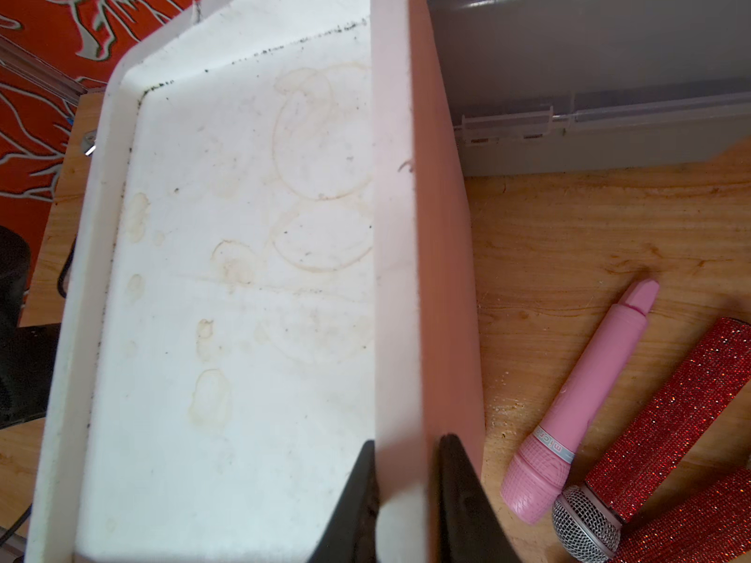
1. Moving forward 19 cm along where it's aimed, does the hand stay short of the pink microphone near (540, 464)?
nope
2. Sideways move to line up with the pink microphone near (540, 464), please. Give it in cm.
right 11.1 cm
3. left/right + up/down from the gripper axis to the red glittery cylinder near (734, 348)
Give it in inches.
right 10.4 in; down 3.1 in
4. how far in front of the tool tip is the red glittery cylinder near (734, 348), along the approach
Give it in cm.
approx. 14.6 cm
